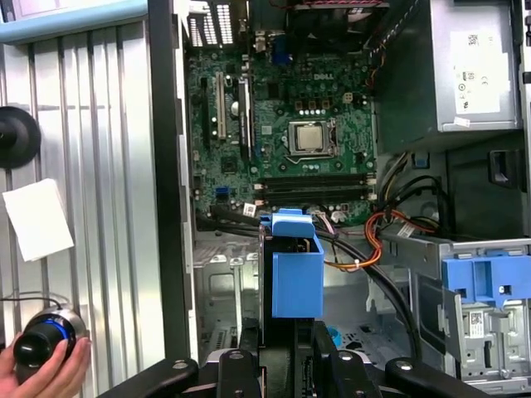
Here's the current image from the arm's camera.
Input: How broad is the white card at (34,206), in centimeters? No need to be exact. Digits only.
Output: 7
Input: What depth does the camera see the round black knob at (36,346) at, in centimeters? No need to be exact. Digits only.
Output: 39
